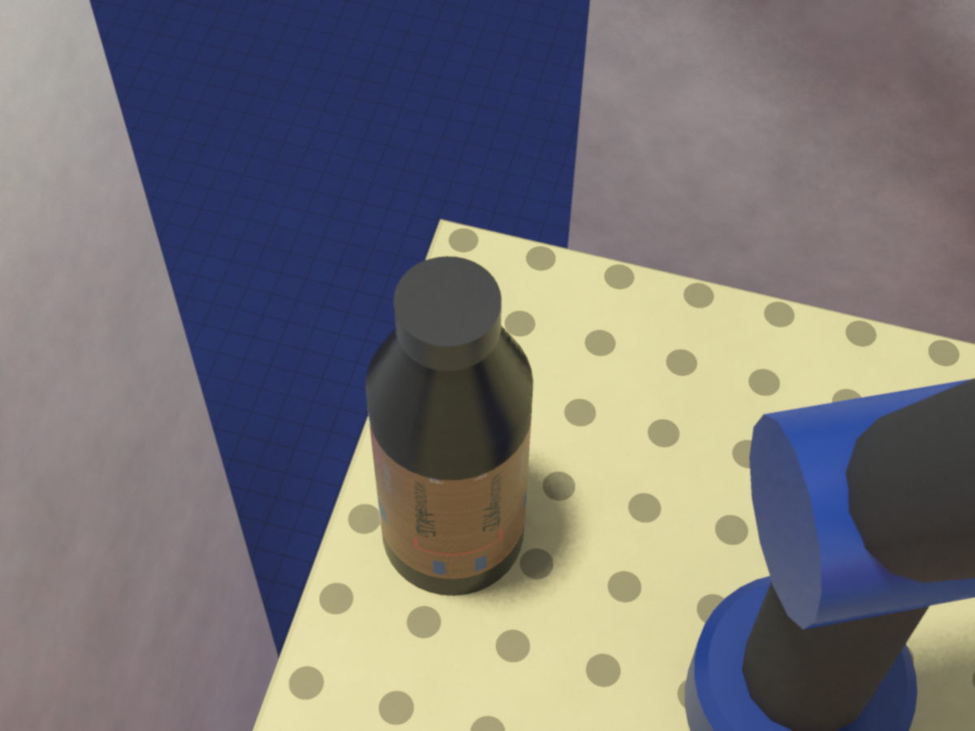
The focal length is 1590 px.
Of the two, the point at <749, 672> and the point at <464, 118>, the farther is the point at <464, 118>.
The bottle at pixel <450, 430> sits 0.459 meters from the camera.
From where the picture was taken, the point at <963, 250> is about 1.125 meters away.
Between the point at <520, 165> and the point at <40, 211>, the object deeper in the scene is the point at <520, 165>.
